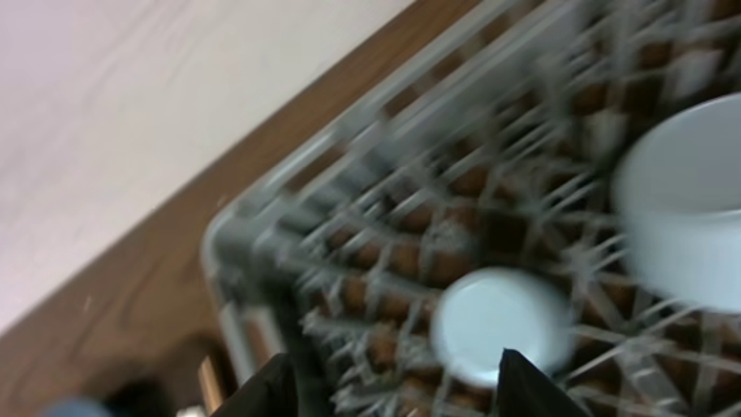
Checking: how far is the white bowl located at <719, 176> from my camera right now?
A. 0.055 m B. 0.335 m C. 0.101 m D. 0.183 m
D. 0.183 m
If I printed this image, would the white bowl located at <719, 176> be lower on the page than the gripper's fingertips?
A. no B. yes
A. no
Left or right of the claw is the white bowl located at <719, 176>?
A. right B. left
A. right
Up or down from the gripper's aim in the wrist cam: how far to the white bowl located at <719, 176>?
0.017 m up
